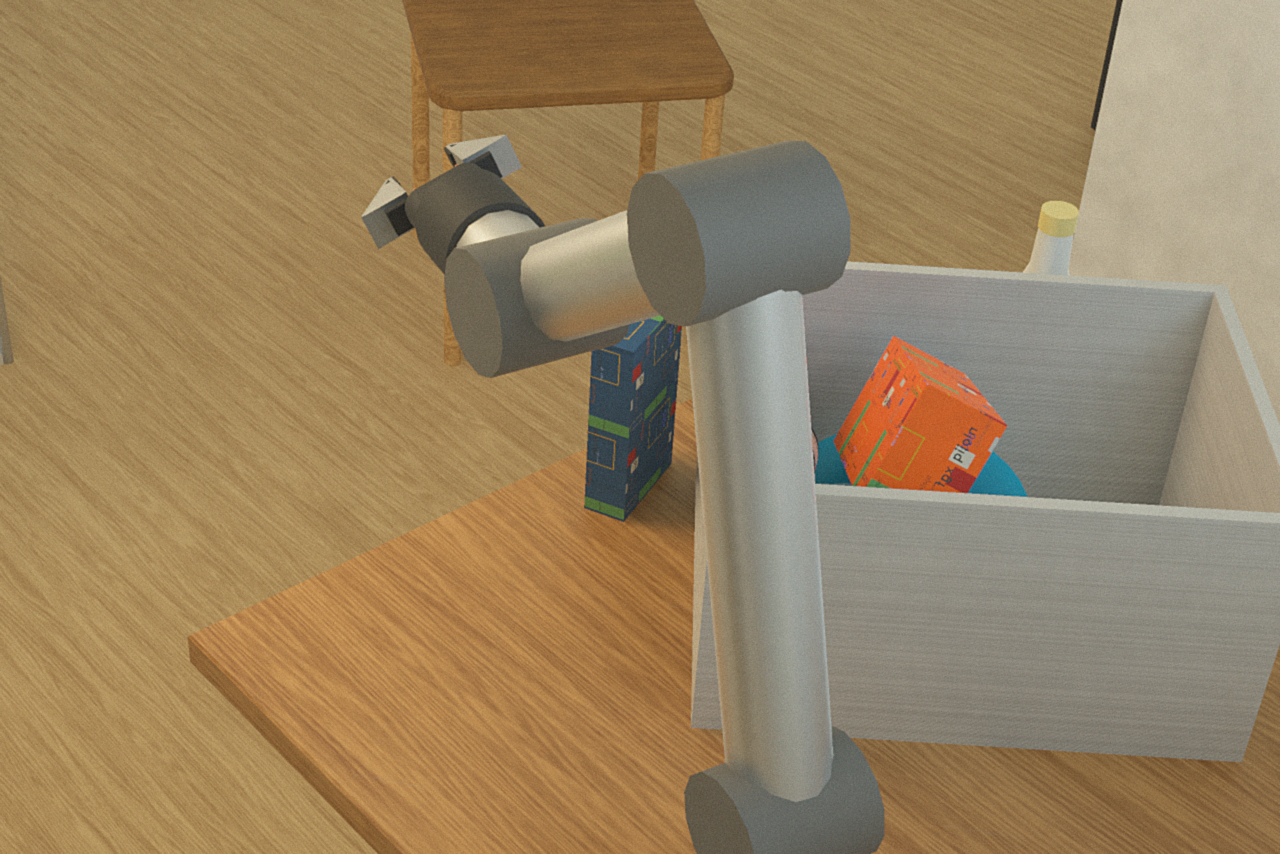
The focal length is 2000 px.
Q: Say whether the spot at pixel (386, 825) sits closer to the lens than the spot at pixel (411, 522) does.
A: Yes
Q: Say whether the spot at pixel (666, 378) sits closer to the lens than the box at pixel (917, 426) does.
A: No
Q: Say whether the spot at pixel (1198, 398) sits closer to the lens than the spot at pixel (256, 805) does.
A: Yes
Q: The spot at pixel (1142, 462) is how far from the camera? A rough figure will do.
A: ~1.7 m
